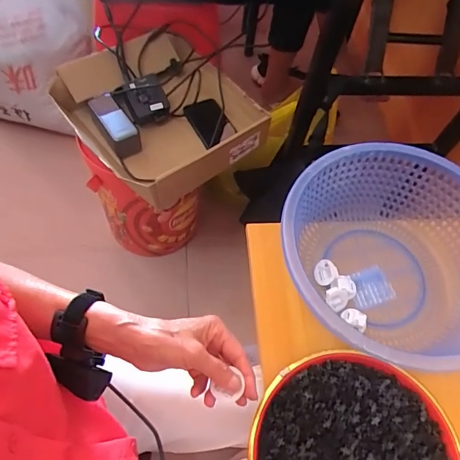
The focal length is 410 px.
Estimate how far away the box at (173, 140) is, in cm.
81.5
